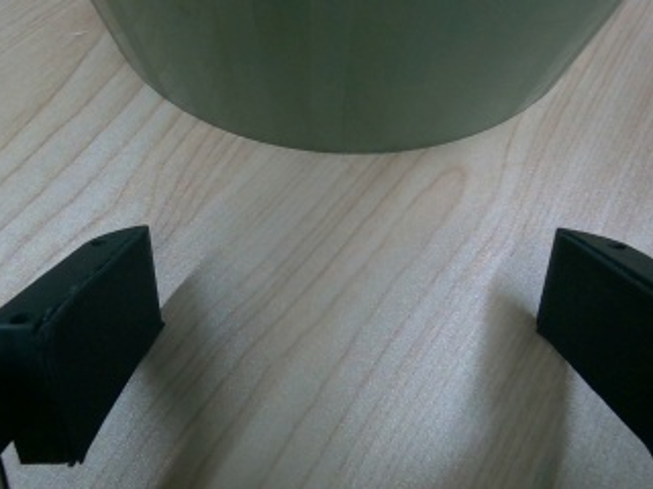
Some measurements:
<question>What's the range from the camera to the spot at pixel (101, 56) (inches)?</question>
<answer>5 inches.</answer>
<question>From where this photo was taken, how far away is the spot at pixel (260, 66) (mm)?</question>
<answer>93 millimeters.</answer>
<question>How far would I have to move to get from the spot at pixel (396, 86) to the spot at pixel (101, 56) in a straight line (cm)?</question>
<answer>9 centimeters.</answer>
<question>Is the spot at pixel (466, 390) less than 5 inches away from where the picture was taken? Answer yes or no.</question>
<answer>Yes.</answer>
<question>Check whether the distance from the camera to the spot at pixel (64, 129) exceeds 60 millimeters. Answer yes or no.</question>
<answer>Yes.</answer>
